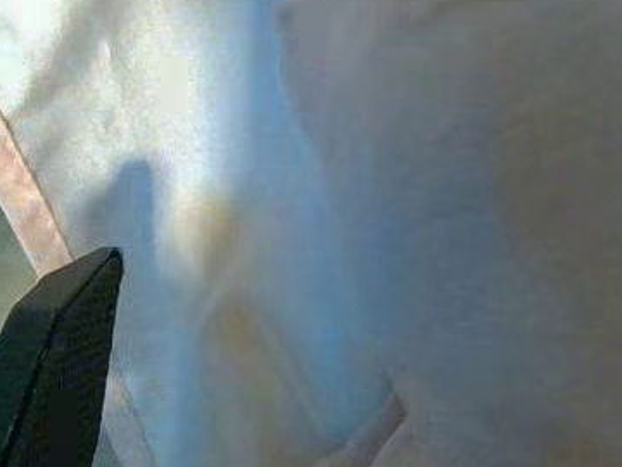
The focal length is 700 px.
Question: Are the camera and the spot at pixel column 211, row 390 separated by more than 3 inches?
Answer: yes

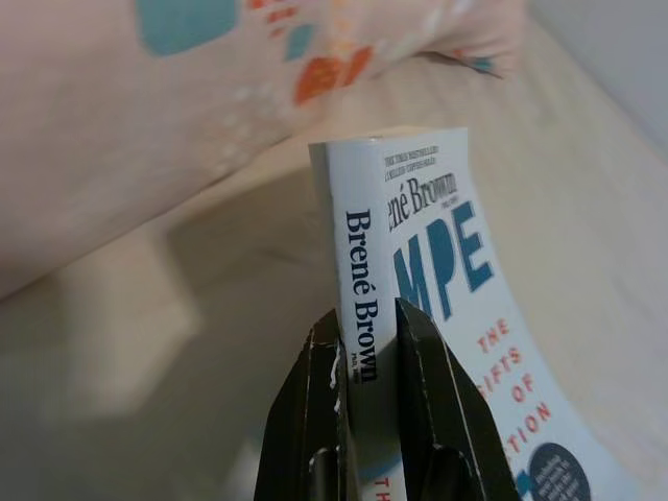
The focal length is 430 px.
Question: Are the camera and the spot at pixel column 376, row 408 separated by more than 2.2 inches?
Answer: yes

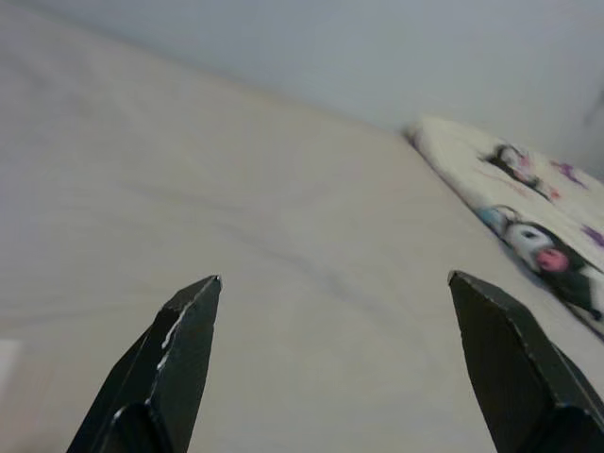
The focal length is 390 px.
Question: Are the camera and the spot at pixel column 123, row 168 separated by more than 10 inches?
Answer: yes

